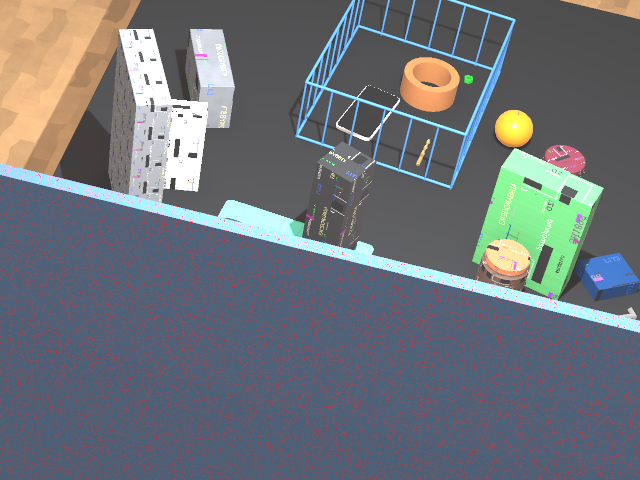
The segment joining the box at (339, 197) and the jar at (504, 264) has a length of 0.29 m.
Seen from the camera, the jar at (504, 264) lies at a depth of 2.52 m.
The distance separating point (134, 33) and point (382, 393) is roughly 0.81 m.
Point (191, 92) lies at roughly 2.84 m from the camera.
